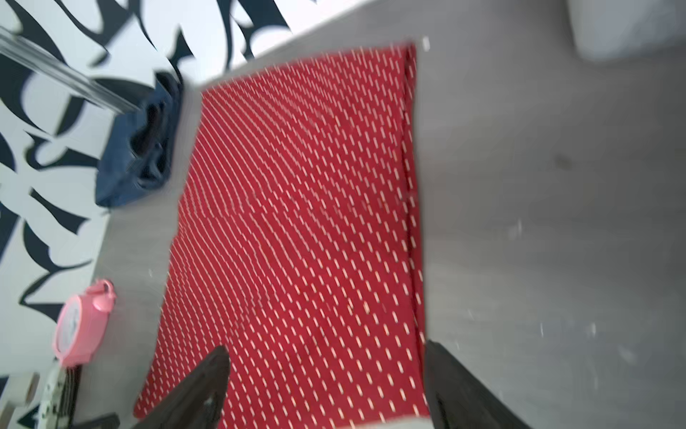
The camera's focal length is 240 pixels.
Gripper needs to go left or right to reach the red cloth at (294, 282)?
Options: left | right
left
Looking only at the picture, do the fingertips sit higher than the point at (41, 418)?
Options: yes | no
yes
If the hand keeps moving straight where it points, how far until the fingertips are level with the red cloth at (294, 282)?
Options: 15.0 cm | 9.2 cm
15.0 cm
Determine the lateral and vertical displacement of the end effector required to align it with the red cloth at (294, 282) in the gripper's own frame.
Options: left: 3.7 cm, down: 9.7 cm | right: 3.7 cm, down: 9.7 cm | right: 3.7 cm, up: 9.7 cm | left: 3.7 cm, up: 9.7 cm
left: 3.7 cm, down: 9.7 cm
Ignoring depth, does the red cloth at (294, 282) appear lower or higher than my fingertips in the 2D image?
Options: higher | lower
higher
